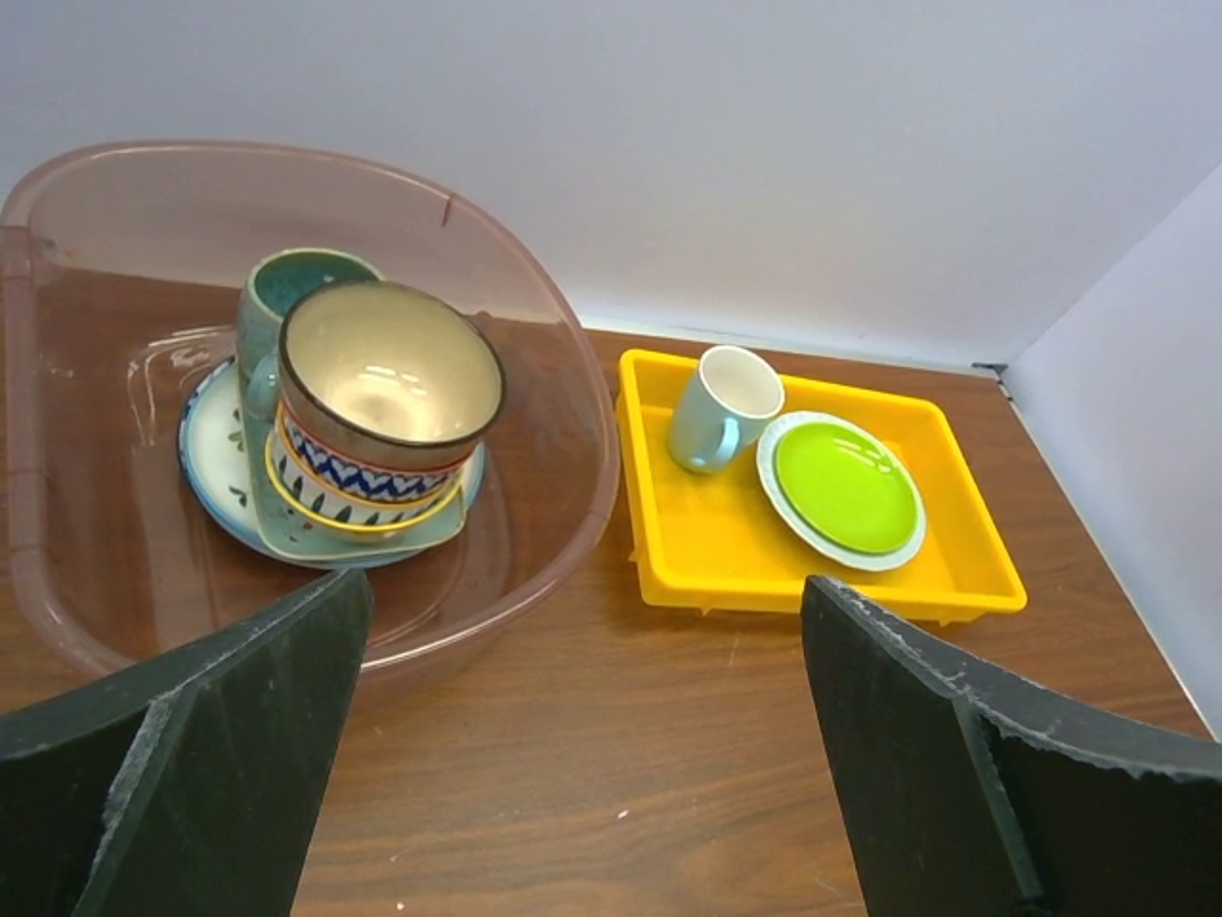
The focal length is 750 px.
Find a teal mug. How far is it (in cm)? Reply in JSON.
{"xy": [732, 400], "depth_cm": 65.9}
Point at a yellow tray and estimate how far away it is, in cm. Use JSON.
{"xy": [715, 545], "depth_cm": 66.7}
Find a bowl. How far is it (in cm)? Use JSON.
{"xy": [134, 239], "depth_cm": 55.3}
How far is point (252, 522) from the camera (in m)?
0.478
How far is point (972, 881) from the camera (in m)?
0.078
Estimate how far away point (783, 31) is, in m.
0.610
